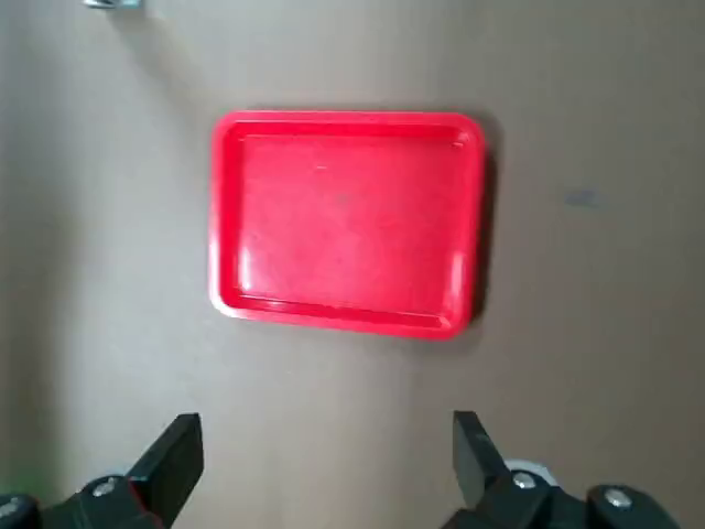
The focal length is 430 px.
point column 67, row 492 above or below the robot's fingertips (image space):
below
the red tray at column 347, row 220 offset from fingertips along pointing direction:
0.401 m
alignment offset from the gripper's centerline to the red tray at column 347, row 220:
0.001 m left; 0.067 m up
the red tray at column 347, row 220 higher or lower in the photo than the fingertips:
higher
